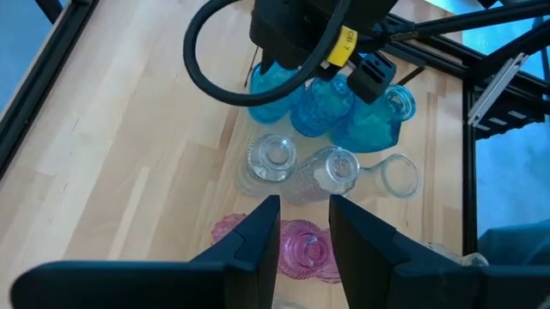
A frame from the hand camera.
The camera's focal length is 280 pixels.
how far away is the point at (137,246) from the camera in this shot 36.0 centimeters
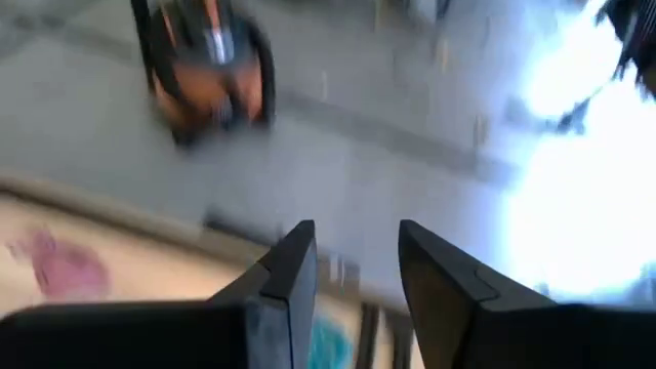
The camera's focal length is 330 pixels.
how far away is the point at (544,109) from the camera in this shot 213.4 centimeters
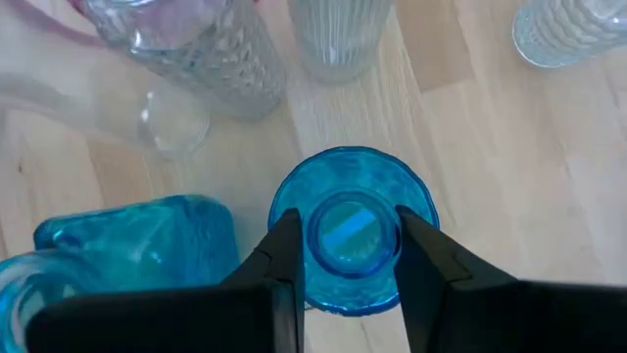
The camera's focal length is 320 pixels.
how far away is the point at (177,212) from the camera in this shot 13.2 centimeters
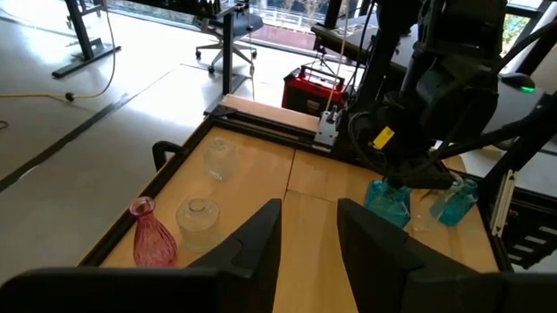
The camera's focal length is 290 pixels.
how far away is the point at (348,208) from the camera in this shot 9.5 centimeters
